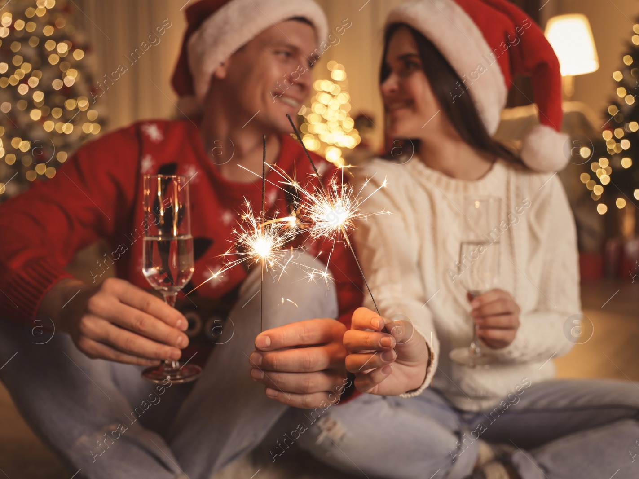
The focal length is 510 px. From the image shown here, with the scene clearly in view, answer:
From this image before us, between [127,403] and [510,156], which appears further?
[510,156]

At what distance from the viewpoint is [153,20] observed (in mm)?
4998

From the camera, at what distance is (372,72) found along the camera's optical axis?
491cm

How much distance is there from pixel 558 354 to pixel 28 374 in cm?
94

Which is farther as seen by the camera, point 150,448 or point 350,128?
point 350,128

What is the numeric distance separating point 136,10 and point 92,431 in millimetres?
5088

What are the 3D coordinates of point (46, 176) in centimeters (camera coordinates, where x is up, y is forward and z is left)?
(48, 387, 207)

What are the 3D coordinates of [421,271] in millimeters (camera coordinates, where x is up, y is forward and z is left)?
(-62, 994, -197)

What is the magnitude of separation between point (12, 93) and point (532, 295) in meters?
4.16

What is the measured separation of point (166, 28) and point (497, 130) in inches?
143

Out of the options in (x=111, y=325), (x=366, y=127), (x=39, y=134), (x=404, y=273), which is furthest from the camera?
(x=366, y=127)

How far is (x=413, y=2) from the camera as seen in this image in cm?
99

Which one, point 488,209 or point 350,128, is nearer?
point 488,209

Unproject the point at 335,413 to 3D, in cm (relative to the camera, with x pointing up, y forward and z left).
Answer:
(-28, 82, -3)

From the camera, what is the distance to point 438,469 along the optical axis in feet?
2.90

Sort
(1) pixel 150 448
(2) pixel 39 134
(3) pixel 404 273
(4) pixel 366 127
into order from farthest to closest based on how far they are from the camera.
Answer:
(4) pixel 366 127 → (2) pixel 39 134 → (3) pixel 404 273 → (1) pixel 150 448

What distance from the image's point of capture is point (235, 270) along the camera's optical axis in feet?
3.47

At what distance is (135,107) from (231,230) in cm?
463

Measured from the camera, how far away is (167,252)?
669mm

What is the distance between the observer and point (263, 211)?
49cm

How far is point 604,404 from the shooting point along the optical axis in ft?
2.90

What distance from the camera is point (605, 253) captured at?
3087 millimetres

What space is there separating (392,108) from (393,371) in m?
0.54
